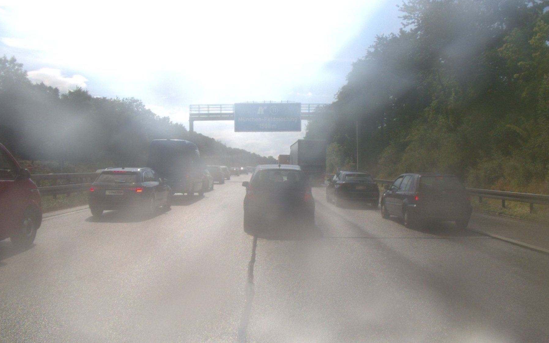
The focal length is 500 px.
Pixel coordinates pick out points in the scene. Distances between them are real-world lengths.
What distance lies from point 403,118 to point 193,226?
5786 centimetres

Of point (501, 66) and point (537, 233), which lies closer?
point (537, 233)

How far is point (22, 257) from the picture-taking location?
838 cm

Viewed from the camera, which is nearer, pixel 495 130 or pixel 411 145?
pixel 495 130

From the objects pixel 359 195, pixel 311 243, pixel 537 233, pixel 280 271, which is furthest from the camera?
pixel 359 195

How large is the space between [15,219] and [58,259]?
118cm

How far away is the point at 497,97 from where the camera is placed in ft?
103

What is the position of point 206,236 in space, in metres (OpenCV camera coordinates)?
(-1.51, 1.38, 11.08)

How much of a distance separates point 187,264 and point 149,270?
0.60 metres

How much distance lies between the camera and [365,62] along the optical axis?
59.4 metres

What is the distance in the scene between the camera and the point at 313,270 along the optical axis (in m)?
7.41

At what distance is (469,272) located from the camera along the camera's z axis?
738cm

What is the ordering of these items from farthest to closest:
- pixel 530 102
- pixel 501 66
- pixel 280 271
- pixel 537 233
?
pixel 501 66 > pixel 530 102 > pixel 537 233 > pixel 280 271

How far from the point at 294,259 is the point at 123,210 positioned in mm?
7721

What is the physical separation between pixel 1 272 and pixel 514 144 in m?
26.9

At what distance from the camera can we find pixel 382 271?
24.4 ft

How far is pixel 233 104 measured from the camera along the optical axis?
59259 millimetres

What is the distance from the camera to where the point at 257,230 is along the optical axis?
11.6 m

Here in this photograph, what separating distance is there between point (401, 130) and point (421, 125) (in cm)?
382

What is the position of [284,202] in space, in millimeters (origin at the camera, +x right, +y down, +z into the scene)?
(250, 702, 11714)

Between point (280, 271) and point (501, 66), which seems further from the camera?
point (501, 66)

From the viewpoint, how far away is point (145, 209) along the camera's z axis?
14537mm

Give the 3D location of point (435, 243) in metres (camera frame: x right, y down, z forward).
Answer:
(3.31, 1.42, 10.17)
